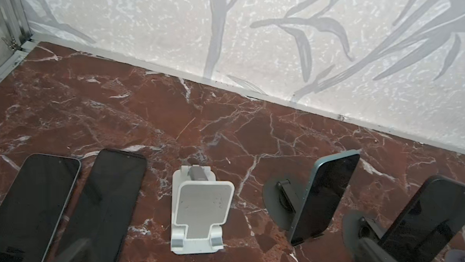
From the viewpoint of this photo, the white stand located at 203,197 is 304 millimeters away.
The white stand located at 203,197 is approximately 68 millimeters in width.
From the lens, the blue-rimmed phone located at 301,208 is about 334 millimeters away.
